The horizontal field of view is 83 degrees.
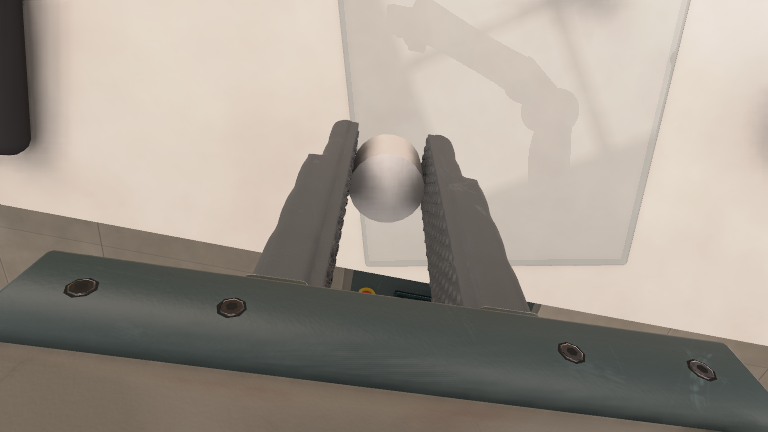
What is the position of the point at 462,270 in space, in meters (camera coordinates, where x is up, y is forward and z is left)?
(-0.014, 0.111, -0.020)

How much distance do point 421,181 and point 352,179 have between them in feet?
0.094

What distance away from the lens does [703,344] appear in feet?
0.274

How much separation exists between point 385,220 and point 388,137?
1.49 inches

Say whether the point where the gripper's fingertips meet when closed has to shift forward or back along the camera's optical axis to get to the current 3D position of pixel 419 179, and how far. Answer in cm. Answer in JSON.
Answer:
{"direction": "back", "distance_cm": 2.6}

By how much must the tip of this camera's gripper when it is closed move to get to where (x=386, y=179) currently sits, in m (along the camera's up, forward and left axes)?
(-0.016, -0.031, 0.002)

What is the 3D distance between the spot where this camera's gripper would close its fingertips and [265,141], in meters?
0.326

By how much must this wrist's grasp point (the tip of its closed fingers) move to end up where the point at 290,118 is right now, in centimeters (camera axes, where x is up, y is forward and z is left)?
(7.7, 27.4, 10.6)

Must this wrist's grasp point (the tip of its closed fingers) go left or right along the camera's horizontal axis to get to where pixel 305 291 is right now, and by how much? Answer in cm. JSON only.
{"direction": "left", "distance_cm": 1.7}

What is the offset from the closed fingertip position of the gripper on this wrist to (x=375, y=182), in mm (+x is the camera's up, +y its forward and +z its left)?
(-17, -30, 6)

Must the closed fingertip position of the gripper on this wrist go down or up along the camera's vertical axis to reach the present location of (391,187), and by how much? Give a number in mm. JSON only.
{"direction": "down", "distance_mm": 19}

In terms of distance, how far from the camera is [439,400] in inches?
2.47

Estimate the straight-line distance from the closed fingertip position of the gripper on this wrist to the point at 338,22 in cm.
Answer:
27.9

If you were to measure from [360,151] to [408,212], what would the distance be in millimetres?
35

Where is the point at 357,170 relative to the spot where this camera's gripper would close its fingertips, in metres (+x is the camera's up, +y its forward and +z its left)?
(-0.012, -0.027, 0.014)

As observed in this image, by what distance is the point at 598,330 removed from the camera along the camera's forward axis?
8.2 centimetres

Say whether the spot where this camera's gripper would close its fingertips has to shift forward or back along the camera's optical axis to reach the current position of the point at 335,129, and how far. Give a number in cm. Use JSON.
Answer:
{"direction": "back", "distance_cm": 2.0}

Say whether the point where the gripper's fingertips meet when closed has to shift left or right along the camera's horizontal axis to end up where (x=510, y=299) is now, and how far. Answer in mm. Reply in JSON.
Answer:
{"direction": "right", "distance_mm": 27}

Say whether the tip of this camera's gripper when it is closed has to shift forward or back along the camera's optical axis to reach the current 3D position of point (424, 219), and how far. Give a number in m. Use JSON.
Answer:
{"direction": "back", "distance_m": 0.036}

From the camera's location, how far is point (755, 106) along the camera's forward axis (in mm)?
434
